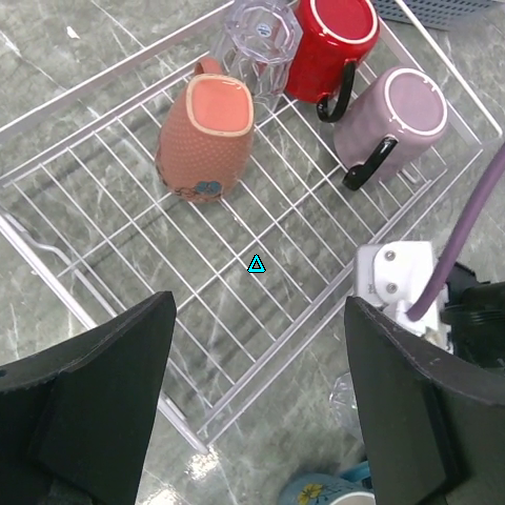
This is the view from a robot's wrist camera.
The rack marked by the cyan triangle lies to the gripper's left.
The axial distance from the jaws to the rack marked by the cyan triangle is 19 centimetres.
